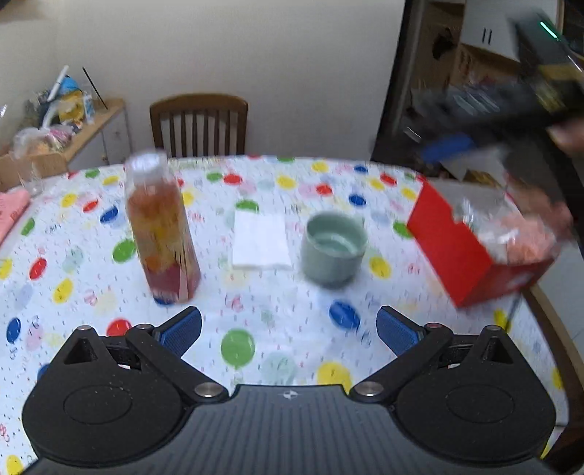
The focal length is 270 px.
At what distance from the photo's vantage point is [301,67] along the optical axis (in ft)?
3.327

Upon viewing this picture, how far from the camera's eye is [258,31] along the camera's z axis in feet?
2.845

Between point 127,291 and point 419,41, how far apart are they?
3.189 meters

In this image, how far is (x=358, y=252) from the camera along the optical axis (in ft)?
1.037

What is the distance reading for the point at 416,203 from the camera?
0.448 m

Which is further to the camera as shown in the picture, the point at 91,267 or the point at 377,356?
the point at 91,267

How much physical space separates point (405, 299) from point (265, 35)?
3.621 feet

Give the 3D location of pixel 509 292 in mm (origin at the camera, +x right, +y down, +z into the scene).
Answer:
(397, 89, 369)

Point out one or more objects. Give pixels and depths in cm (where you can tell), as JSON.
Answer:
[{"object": "white napkin", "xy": [261, 241], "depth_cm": 41.2}, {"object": "worktop", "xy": [277, 329], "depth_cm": 30.9}, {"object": "red box", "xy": [453, 245], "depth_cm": 36.2}, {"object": "mug", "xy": [333, 249]}]

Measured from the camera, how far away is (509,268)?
0.290 metres

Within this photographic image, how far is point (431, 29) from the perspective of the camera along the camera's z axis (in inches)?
75.65

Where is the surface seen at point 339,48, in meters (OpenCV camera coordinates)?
(0.222, -0.864, 0.975)

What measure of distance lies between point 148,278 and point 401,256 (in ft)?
1.232

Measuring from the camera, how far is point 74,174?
51.2 centimetres

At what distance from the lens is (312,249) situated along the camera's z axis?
324mm

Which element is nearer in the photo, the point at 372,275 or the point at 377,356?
the point at 377,356

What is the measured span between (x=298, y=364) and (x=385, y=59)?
134.3cm

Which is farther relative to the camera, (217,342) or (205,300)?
(205,300)
